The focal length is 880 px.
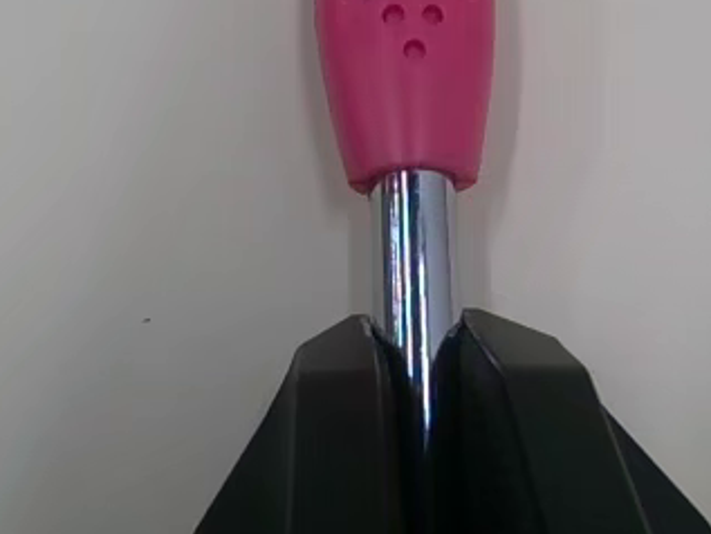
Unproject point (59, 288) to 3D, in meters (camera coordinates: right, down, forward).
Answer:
(-0.035, 0.003, 0.103)

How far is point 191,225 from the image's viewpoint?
10.4cm

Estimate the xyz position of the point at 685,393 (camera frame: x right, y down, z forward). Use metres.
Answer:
(0.036, 0.014, 0.096)

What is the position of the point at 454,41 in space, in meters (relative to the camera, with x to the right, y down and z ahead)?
(0.011, -0.026, 0.101)

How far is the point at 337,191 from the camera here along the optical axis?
0.343 feet

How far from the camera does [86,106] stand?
109 millimetres

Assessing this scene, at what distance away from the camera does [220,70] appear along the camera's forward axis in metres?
0.110

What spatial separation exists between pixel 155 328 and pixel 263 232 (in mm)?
17

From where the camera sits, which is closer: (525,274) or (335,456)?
(335,456)

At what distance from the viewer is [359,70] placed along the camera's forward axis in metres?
0.101

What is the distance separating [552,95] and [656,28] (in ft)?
0.054

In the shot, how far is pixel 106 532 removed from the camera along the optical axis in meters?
0.094

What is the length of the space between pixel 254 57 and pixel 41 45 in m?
0.028

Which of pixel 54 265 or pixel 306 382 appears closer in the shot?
pixel 306 382

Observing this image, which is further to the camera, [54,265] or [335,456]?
[54,265]

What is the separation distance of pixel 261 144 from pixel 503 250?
0.032 m

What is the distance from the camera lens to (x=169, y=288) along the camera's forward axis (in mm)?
102

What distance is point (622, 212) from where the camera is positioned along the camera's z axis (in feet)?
0.337

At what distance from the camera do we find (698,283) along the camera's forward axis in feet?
0.329

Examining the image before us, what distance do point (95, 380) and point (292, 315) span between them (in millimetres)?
24
